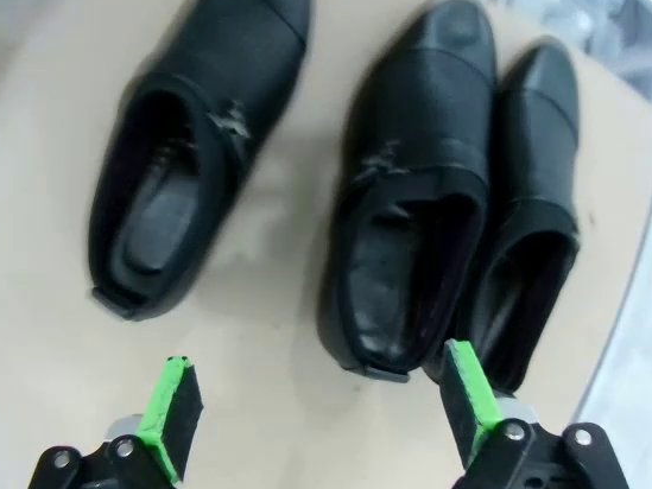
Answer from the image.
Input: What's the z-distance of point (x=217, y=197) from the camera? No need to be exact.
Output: 219 millimeters
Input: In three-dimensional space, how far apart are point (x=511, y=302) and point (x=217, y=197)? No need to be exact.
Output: 195 millimeters
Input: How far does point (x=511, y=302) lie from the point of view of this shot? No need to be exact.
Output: 268 millimeters
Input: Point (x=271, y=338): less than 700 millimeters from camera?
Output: yes
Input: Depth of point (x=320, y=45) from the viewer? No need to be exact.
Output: 290 millimeters
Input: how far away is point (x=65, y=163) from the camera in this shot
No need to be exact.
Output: 276 millimeters
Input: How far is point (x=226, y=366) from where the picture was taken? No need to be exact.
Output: 307 millimeters
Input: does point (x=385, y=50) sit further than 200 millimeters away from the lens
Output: yes
